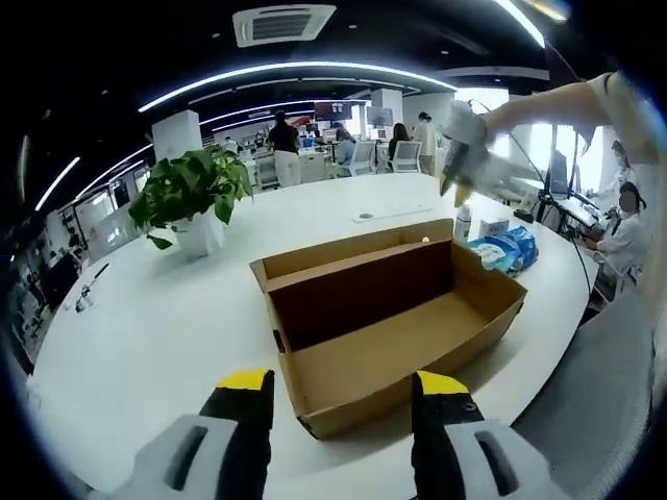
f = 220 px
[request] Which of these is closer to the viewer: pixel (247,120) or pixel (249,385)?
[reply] pixel (249,385)
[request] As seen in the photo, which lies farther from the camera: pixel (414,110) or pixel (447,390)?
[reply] pixel (414,110)
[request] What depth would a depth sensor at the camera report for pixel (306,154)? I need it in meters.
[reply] 2.68
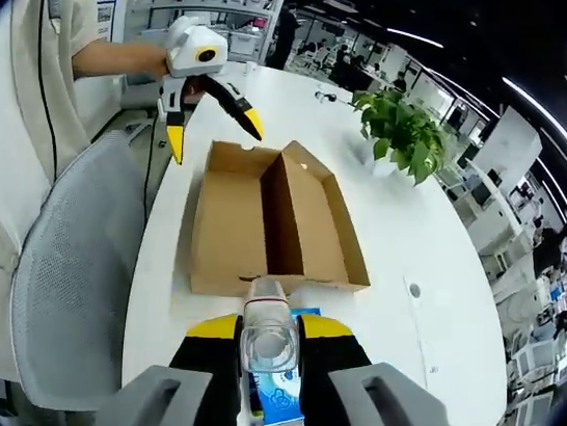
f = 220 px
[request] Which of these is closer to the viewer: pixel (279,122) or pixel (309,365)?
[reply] pixel (309,365)
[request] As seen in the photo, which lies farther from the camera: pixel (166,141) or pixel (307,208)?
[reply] pixel (166,141)
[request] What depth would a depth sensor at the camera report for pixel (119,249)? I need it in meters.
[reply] 0.30
